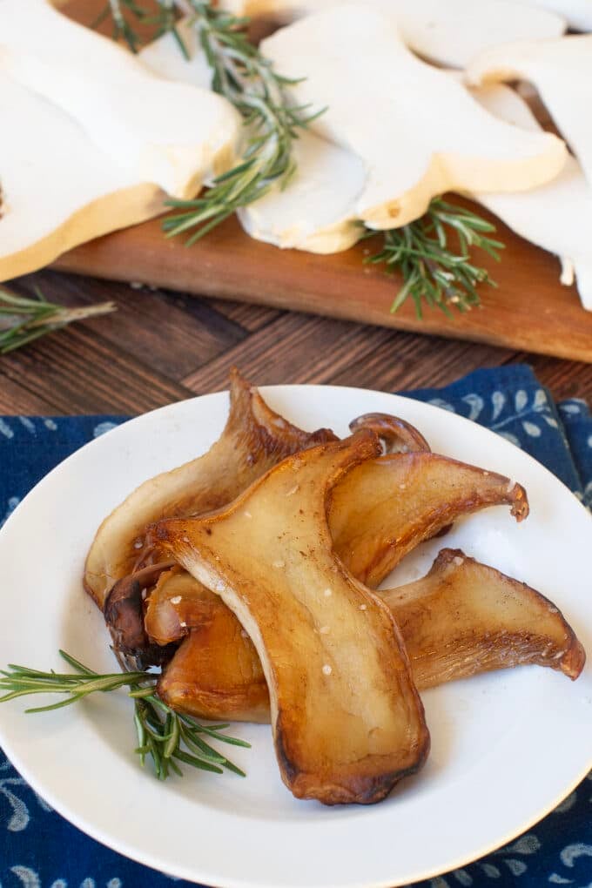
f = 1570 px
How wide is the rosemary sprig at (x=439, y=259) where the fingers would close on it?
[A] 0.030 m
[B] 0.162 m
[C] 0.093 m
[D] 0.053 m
D
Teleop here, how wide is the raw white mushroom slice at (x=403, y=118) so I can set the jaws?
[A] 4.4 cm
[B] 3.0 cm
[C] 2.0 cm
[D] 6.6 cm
D
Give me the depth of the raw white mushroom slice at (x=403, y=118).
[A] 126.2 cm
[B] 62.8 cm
B
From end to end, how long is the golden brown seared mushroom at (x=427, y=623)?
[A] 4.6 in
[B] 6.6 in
A
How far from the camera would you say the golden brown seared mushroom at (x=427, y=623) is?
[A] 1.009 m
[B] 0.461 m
B
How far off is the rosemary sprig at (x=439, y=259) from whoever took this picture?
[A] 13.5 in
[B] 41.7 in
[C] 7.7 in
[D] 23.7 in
D
